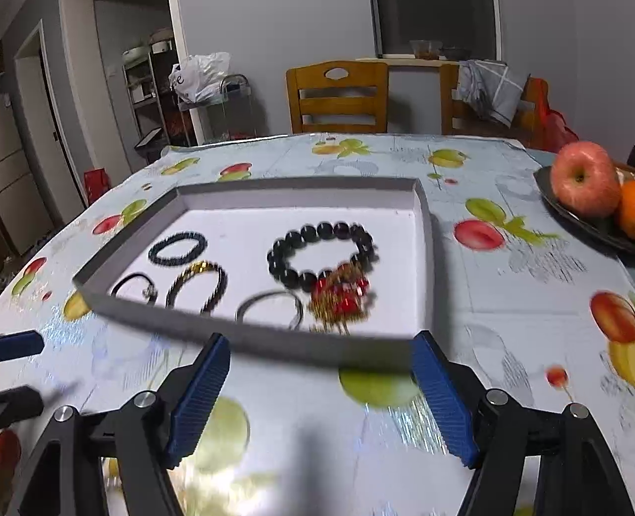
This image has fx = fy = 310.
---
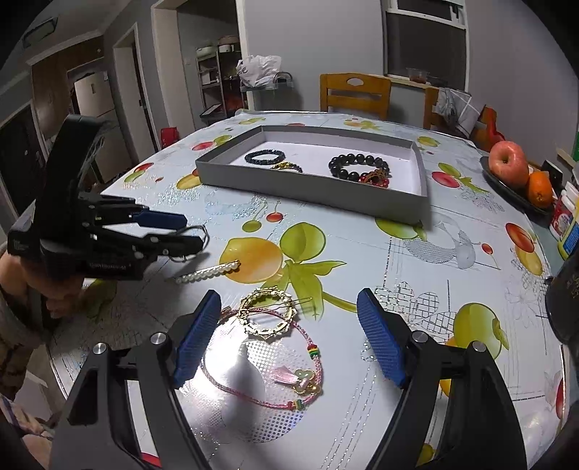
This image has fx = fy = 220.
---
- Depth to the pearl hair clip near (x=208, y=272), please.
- 17.9 centimeters.
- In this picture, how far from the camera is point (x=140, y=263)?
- 12.5 centimeters.
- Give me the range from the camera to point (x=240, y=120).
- 63.2 centimeters.
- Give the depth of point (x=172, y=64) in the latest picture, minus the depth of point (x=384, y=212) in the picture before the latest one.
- 131.7 centimeters.
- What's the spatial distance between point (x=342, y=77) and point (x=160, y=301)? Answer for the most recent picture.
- 133.9 centimeters.
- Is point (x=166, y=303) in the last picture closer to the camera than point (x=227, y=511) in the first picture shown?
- No.
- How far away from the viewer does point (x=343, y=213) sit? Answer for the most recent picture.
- 22.9 centimeters.
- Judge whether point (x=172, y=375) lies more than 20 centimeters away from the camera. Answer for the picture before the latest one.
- No.
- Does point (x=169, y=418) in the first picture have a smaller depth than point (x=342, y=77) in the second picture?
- Yes.
